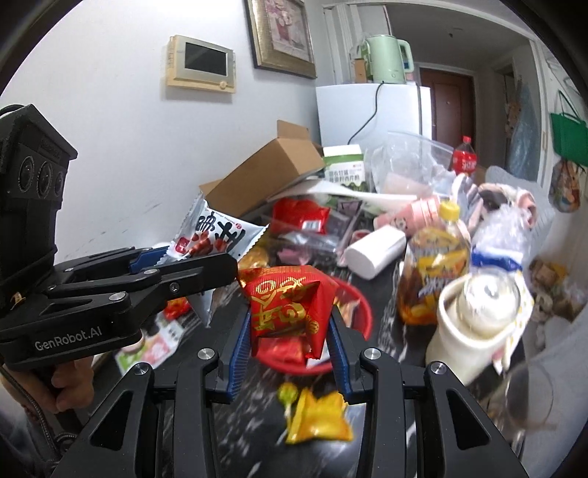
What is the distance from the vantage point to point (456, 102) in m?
2.182

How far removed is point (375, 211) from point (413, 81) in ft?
2.366

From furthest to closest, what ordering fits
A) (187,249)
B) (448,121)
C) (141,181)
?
(448,121) > (141,181) > (187,249)

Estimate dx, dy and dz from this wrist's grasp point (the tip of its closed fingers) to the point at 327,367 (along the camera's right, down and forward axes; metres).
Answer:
(0.044, 0.098, 0.107)

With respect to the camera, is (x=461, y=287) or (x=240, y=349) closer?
(x=240, y=349)

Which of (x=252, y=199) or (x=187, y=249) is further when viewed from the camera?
(x=252, y=199)

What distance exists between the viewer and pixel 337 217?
1.721ft

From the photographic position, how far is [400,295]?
33.1cm

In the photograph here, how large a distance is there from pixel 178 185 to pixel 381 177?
0.554m

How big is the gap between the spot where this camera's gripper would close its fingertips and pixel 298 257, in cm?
35.7

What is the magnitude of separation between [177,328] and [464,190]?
75.4cm

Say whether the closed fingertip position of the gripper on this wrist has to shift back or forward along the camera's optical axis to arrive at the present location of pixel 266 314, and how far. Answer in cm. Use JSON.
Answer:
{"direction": "back", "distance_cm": 2.7}

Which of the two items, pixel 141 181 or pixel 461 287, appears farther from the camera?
pixel 141 181

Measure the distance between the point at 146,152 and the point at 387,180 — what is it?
61.0 cm

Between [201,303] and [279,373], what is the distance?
9.11 inches

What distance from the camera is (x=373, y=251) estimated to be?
0.420 m

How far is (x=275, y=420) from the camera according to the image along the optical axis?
9.08 inches

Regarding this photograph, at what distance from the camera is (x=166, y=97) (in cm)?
38.0

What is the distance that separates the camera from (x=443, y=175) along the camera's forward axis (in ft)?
1.470

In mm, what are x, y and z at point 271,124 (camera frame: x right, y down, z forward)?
(-68, -470, 745)

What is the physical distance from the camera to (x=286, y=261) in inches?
19.81

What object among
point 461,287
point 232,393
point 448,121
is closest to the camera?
point 232,393

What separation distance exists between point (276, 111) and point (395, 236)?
0.654m

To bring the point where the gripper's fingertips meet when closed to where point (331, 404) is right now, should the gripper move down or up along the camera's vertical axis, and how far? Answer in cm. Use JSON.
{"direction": "down", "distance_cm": 14.3}

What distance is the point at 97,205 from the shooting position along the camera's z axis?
12.50 inches

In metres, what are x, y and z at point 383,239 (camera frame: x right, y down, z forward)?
(0.197, -0.024, 0.444)

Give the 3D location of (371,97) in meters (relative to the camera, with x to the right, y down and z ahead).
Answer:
(0.340, -0.635, 0.737)
